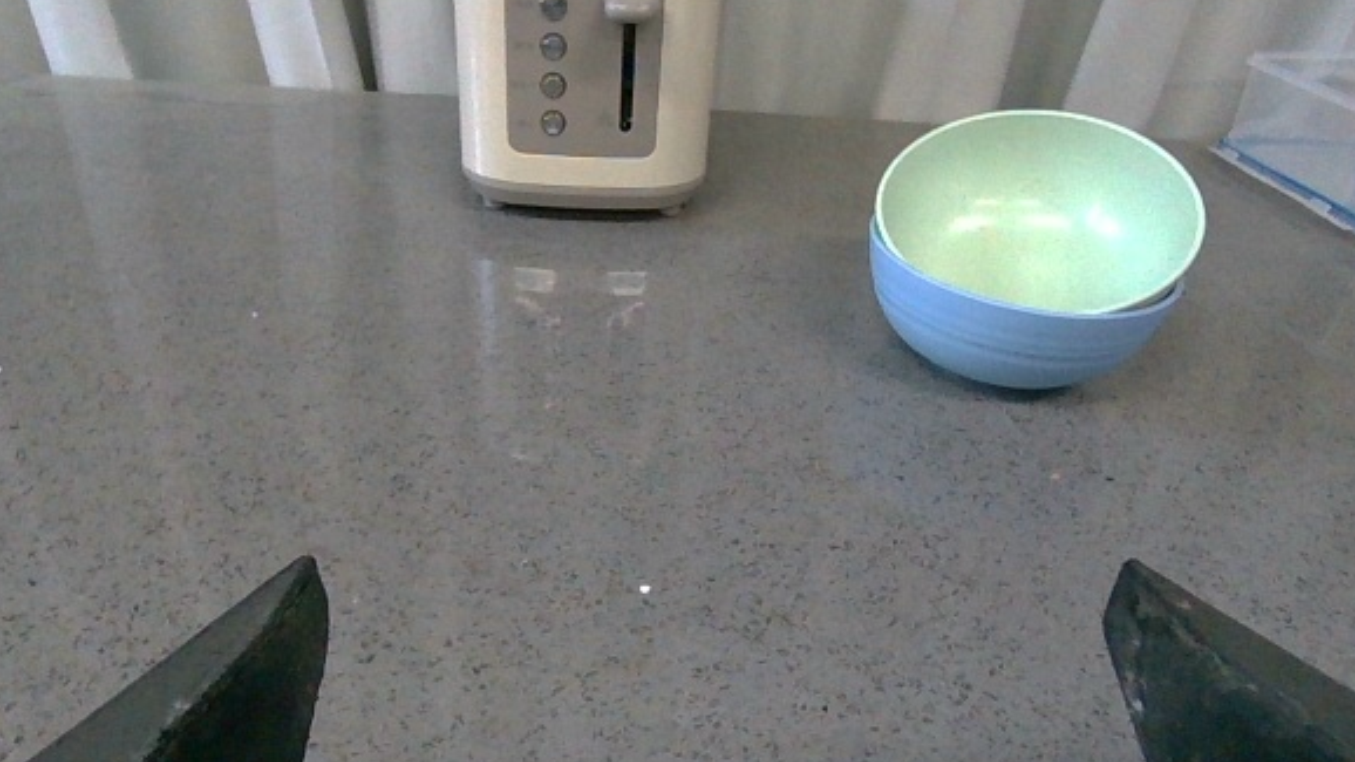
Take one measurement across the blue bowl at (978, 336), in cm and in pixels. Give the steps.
Actual size ≈ 10.9 cm
Edges: (875, 291), (1142, 344)
Size in pixels = √((1142 - 875)² + (344 - 291)²) = 272 px
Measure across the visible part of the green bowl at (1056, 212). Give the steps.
Actual size ≈ 13.0 cm
Edges: (882, 182), (1203, 235)
Size in pixels = √((1203 - 882)² + (235 - 182)²) = 325 px
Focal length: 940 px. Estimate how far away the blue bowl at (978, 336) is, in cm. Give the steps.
Distance = focal length × actual size / size in pixels = 940 × 10.9 / 272 = 37.7 cm
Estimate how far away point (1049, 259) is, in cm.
45.1
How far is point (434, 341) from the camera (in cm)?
43.9
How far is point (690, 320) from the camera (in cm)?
46.6
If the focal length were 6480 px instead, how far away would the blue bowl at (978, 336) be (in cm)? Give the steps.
Distance = focal length × actual size / size in pixels = 6480 × 10.9 / 272 = 259.7 cm
